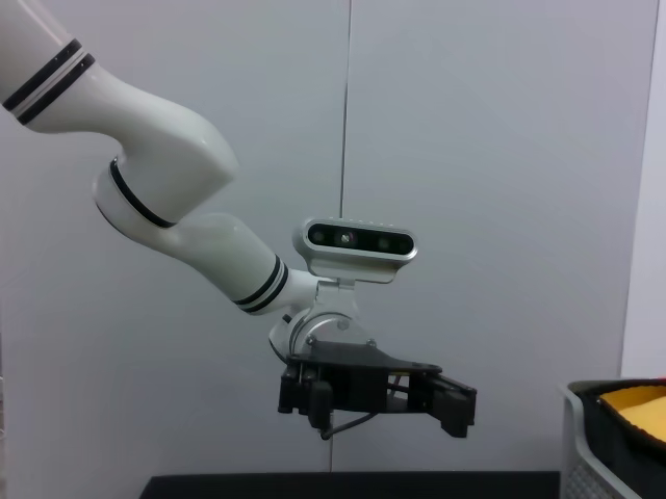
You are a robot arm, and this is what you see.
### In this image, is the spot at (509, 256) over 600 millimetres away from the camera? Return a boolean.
true

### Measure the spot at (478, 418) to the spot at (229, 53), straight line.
Estimated: 579 millimetres.

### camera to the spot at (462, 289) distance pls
Maybe 839 millimetres.

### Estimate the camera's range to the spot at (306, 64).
Estimated at 799 millimetres.

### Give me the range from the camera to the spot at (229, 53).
Somewhere near 793 millimetres.

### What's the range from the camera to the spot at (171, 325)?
Close to 808 millimetres.

